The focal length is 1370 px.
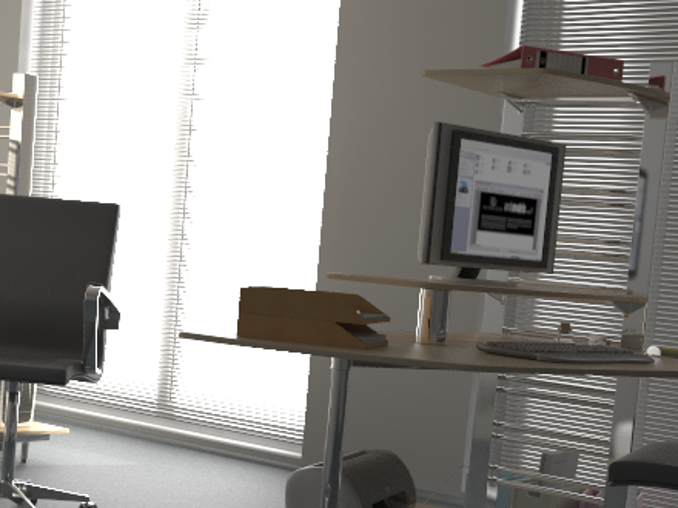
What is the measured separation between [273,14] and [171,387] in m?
1.79

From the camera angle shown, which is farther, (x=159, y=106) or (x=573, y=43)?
(x=159, y=106)

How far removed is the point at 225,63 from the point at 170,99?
341 mm

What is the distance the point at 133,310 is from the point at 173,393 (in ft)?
1.55

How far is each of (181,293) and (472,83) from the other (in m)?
2.81

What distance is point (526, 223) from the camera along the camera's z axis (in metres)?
3.89

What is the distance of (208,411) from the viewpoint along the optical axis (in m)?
6.21

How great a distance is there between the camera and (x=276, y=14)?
6.22 metres

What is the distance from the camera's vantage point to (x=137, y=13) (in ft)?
21.6

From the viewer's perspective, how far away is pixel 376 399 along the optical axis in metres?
5.57

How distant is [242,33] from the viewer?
249 inches

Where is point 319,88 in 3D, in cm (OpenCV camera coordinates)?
(-9, -72, 606)

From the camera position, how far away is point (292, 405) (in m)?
5.91

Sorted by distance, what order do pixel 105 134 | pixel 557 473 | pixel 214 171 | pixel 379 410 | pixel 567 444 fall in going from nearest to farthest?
pixel 557 473 < pixel 567 444 < pixel 379 410 < pixel 214 171 < pixel 105 134

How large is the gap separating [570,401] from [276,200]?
7.28 feet

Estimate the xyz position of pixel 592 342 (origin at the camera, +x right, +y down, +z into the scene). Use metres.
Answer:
(0.74, 0.26, 3.98)

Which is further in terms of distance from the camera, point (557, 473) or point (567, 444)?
point (567, 444)

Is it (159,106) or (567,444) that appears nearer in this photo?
(567,444)

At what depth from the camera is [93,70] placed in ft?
22.1

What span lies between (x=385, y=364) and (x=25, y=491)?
1749 mm

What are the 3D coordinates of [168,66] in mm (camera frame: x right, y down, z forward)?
(-812, -885, 6607)

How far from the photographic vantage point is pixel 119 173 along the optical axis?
6774 millimetres

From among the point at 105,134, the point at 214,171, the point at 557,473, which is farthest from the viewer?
the point at 105,134
